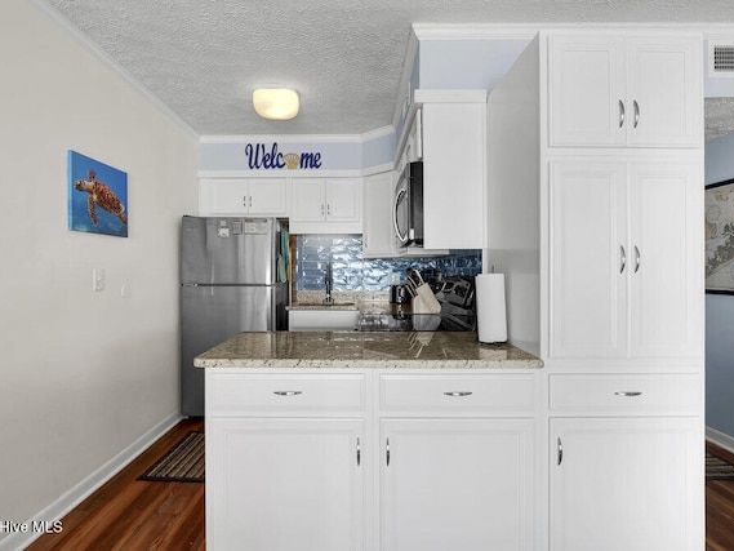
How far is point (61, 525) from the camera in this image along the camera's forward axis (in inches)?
81.9

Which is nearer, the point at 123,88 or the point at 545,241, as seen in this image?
the point at 545,241

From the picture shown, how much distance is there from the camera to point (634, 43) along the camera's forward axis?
1655 millimetres

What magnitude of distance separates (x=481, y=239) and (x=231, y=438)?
1439 mm

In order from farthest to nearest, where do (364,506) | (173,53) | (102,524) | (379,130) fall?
(379,130)
(173,53)
(102,524)
(364,506)

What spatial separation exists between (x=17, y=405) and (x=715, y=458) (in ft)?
12.6

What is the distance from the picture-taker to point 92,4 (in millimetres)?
2074

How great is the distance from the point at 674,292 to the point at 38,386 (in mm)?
2661

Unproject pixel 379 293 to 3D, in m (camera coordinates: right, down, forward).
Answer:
(0.13, 0.18, 4.47)

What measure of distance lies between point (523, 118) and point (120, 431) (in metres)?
2.79

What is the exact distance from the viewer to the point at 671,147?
1.65 metres

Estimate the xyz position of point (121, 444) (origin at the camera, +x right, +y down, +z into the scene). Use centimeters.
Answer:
(-150, 104, 271)

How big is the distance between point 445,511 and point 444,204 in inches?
52.4

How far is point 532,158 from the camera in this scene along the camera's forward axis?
5.57 ft

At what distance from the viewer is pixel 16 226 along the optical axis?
1.88m

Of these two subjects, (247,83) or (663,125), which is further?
(247,83)

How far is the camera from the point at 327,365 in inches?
62.9

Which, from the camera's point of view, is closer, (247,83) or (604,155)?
(604,155)

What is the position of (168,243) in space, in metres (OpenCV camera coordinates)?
(-1.52, -0.25, 3.40)

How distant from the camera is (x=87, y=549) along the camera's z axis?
1.91 m

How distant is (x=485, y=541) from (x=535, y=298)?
0.89 meters

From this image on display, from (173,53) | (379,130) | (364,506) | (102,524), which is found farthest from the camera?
(379,130)

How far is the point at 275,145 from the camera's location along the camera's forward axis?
4.04m
